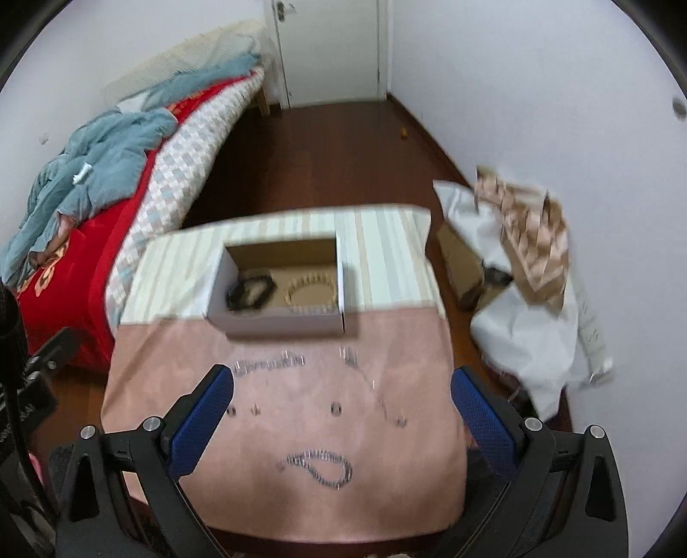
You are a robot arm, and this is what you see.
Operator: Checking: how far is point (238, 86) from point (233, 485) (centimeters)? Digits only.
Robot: 171.8
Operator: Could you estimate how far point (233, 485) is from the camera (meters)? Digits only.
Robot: 0.257
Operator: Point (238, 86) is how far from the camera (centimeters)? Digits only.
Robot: 109.4
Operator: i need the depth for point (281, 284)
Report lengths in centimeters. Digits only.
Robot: 41.2
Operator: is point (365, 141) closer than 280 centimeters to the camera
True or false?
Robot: True.
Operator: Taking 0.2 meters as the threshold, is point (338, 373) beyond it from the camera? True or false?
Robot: True.
